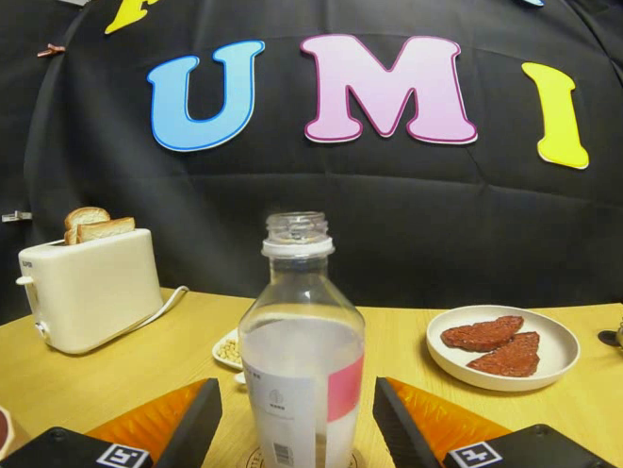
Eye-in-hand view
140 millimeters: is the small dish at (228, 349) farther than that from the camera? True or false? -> True.
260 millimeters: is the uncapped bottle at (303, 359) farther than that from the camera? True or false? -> False.
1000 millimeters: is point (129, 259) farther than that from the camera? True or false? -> False.
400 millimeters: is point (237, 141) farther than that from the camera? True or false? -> True.
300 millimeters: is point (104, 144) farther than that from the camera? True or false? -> True.
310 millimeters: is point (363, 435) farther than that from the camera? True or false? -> False.
